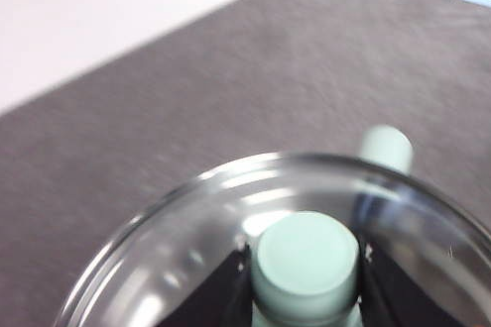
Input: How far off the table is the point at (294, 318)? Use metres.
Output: 0.197 m.
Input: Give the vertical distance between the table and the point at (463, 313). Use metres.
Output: 0.138 m.
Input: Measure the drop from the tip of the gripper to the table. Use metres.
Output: 0.196 m.
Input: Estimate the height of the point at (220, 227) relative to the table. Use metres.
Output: 0.146 m.
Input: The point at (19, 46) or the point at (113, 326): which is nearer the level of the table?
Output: The point at (19, 46).
